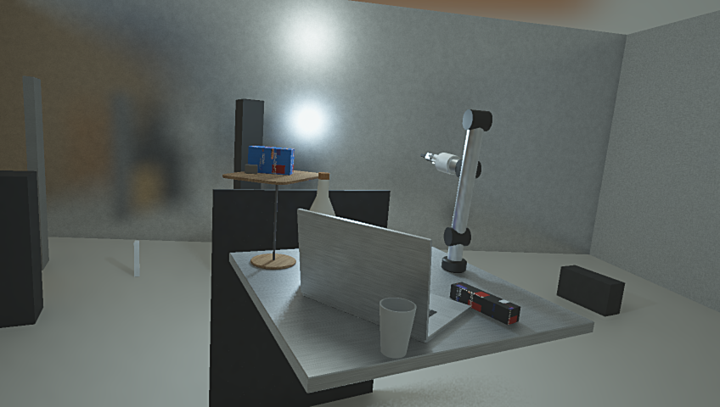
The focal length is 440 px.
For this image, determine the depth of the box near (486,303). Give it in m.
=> 1.066 m
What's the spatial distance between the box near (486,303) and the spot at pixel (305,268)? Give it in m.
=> 0.450 m
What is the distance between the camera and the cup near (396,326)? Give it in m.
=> 0.813 m
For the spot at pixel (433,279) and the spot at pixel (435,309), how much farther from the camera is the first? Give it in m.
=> 0.250 m
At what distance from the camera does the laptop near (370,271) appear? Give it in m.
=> 0.943 m
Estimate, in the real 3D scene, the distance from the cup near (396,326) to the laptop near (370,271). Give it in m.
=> 0.160 m
